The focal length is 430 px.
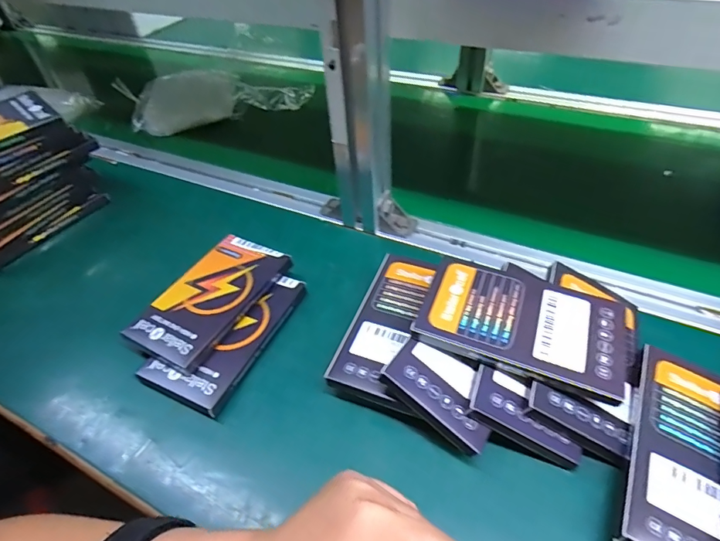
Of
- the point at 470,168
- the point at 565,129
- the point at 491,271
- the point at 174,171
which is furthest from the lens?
the point at 470,168

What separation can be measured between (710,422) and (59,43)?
5.126 ft

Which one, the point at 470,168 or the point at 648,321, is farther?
the point at 470,168

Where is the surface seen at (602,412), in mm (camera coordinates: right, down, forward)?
(155, 91, 278)

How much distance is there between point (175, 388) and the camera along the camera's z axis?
0.333 metres

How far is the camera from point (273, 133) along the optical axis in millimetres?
688

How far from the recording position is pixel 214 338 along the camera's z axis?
34.5 cm

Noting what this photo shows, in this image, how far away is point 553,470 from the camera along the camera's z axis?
283 mm

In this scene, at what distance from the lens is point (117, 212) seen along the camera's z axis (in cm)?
53.4

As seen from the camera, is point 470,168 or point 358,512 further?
point 470,168

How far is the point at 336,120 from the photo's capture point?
37.7 cm

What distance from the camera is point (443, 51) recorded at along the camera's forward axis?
2.202 feet

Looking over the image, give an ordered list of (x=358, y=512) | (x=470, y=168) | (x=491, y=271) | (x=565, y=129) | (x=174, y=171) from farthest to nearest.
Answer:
(x=470, y=168)
(x=565, y=129)
(x=174, y=171)
(x=491, y=271)
(x=358, y=512)

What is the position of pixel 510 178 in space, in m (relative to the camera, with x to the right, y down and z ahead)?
(0.257, -0.158, 0.741)

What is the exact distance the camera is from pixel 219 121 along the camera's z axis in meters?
0.616

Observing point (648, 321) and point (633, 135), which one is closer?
point (648, 321)

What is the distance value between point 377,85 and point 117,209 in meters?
0.368

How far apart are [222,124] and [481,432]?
0.544m

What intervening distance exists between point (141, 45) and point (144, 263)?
2.067 feet

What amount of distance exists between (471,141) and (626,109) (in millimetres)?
218

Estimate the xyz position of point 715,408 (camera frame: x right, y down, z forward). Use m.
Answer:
(0.228, 0.088, 0.277)

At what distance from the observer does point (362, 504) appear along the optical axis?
7.24 inches

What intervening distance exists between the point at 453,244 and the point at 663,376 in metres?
0.210
